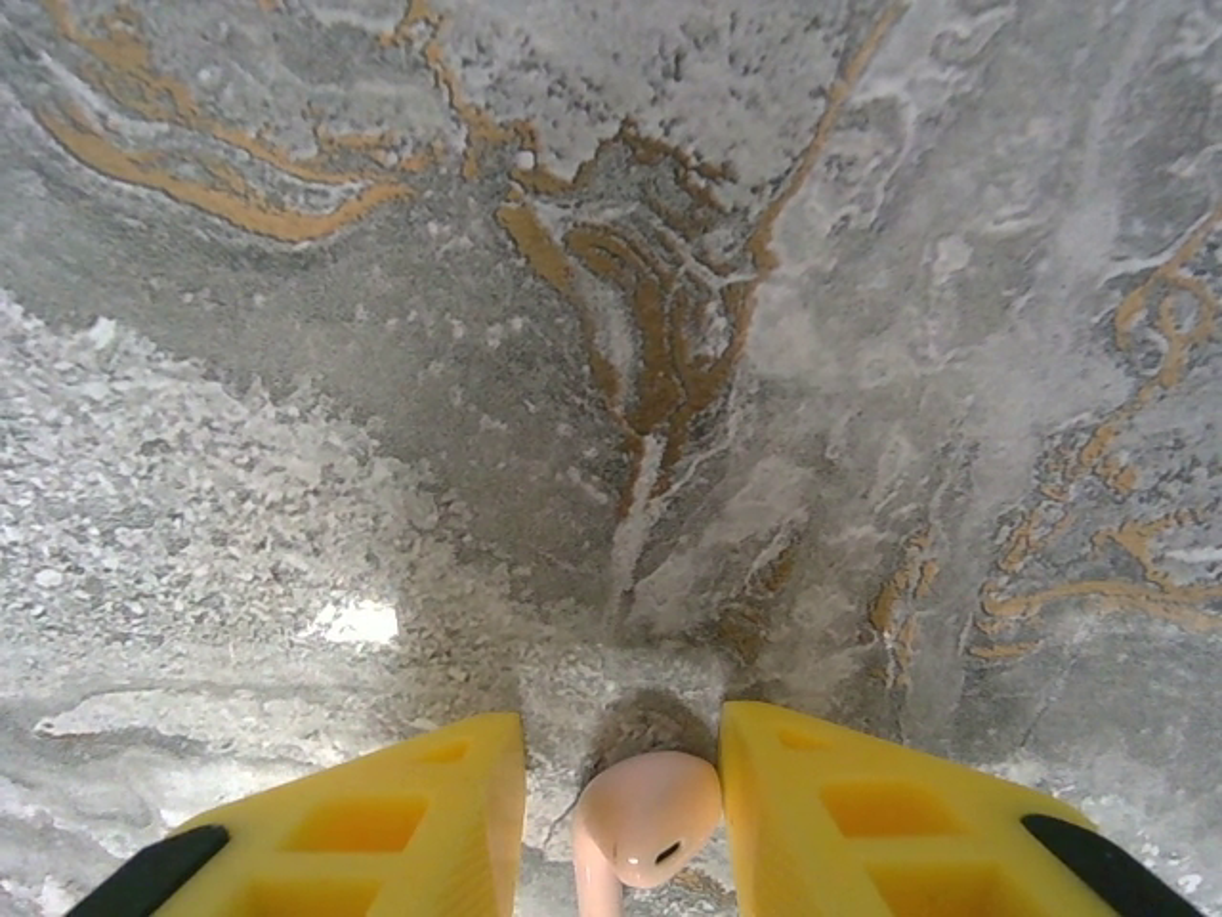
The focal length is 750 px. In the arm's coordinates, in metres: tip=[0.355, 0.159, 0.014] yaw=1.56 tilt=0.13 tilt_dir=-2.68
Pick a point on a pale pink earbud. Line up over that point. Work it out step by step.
Pale pink earbud: pixel (650, 818)
Going straight down, the gripper lands at: (621, 741)
Gap right in the picture ~ 0.003 m
Gap up in the picture ~ -0.006 m
Picture right, in the arm's axes = (cos(yaw), sin(yaw)) = (cos(1.56), sin(1.56)) = (0.011, 1.000)
Picture up, in the arm's axes = (-sin(yaw), cos(yaw)) = (-1.000, 0.011)
Move = gap right * picture right + gap up * picture up = 0.003 * (0.011, 1.000) + (-0.006) * (-1.000, 0.011) = (0.006, 0.003) m
New position = tip + move = (0.355, 0.159) + (0.006, 0.003) = (0.361, 0.162) m
Distance to move = sqrt(0.006**2 + 0.003**2) = 0.007 m
Lined up before moving (within 0.02 m)? 0.007 < 0.02, so yes
